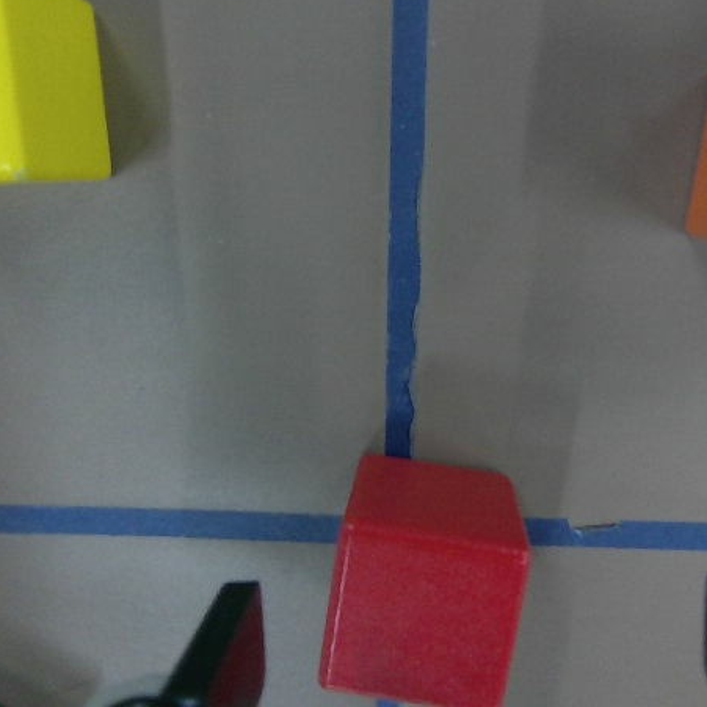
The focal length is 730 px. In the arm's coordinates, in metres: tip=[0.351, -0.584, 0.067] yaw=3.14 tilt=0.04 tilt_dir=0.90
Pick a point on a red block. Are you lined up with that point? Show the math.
Red block: at (433, 546)
Spot straight below the gripper: (474, 544)
Offset right in the picture ≈ -0.010 m
Offset up in the picture ≈ 0.000 m
Picture right, in the arm's axes = (cos(yaw), sin(yaw)) = (cos(3.14), sin(3.14)) = (-1.000, 0.002)
Picture up, in the arm's axes = (-sin(yaw), cos(yaw)) = (-0.002, -1.000)
Move = offset right × picture right + offset up × picture up = -0.010 × (-1.000, 0.002) + 0.000 × (-0.002, -1.000) = (0.010, 0.000) m
Goal = tip + move = (0.351, -0.584) + (0.010, 0.000) = (0.361, -0.584) m
Distance to move = √(0.010² + 0.000²) = 0.010 m
Lined up (within 0.02 m)? 0.010 < 0.02, so yes
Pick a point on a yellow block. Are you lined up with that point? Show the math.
Yellow block: at (11, 99)
Spot straight below the gripper: (474, 544)
Offset right in the picture ≈ -0.102 m
Offset up in the picture ≈ 0.110 m
Picture right, in the arm's axes = (cos(yaw), sin(yaw)) = (cos(3.14), sin(3.14)) = (-1.000, 0.002)
Picture up, in the arm's axes = (-sin(yaw), cos(yaw)) = (-0.002, -1.000)
Move = offset right × picture right + offset up × picture up = -0.102 × (-1.000, 0.002) + 0.110 × (-0.002, -1.000) = (0.102, -0.110) m
Goal = tip + move = (0.351, -0.584) + (0.102, -0.110) = (0.453, -0.694) m
Distance to move = √(0.102² + (-0.110)²) = 0.150 m
Lined up (within 0.02 m)? 0.150 ≥ 0.02, so no
